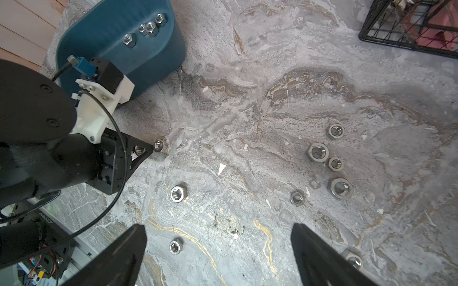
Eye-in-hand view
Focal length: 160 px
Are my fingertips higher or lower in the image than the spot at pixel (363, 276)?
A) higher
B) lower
A) higher
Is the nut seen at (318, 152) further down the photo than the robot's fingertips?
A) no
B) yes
A) no
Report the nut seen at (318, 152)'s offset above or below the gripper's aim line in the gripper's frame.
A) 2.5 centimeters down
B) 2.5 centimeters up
A) 2.5 centimeters down
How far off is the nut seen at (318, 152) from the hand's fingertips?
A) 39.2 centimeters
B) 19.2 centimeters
B) 19.2 centimeters
